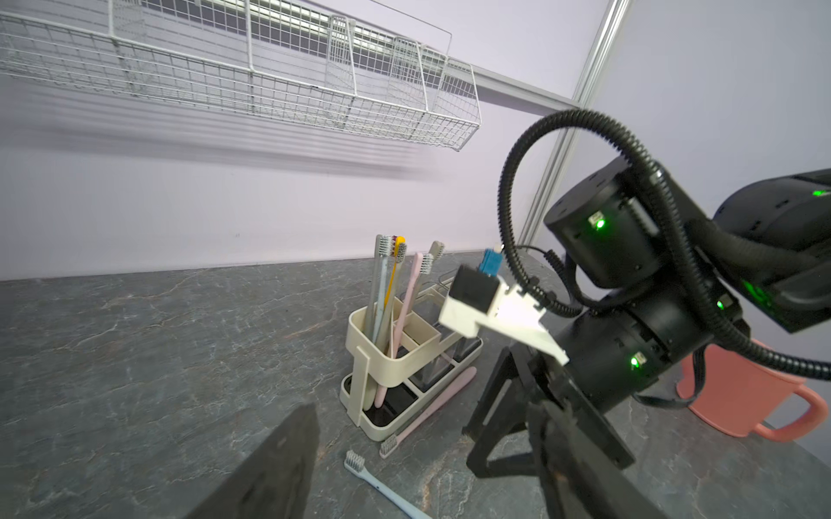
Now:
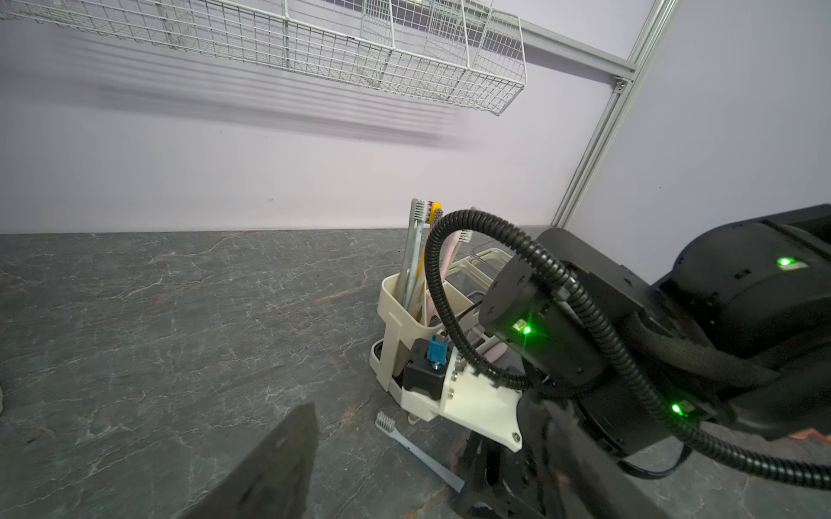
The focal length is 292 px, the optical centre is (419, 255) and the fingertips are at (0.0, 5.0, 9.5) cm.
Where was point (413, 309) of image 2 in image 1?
[381, 342]
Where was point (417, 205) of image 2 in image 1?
[381, 241]
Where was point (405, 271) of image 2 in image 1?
[372, 304]
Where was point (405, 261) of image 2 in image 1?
[371, 295]
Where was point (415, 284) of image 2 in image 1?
[382, 317]
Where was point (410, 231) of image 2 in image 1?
[376, 264]
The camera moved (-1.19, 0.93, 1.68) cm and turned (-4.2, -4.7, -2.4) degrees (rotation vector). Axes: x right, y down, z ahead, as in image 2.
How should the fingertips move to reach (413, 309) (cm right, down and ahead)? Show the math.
Match in image 1: (381, 342)
Lens distortion: small
With the camera's turn undone = (381, 342) rotated by (4.2, 4.7, 2.4) degrees = (403, 317)
Parallax in x = 403 - 413 = -10 px
Pixels from centre = 403 - 419 = -16 px
Depth = (focal length * move right - pixels from centre * move ahead) / parallax = (292 * (-1.19) - (-16) * 1.68) / (-10) = (-347.48 - (-26.88)) / (-10) = -320.6 / (-10) = 32.1 cm
Right of the camera: about -0.6 cm
Down from the camera: about 5.5 cm
Offset = (right, down, depth) - fingertips = (-0.6, 5.5, 32.1) - (0.0, 5.0, 9.5) = (-0.6, 0.5, 22.6) cm
Would the fingertips close on that exact spot? no
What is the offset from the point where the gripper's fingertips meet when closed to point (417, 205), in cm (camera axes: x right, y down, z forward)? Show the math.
Match in image 1: (381, 241)
Lens distortion: small, but non-square pixels can throw off triangulation
Depth: about 30.0 cm
Right of the camera: about -0.2 cm
Down from the camera: about -4.8 cm
Offset = (right, down, depth) - fingertips = (-0.2, -4.8, 30.0) - (0.0, 5.0, 9.5) = (-0.2, -9.8, 20.5) cm
Would the fingertips close on that exact spot? no
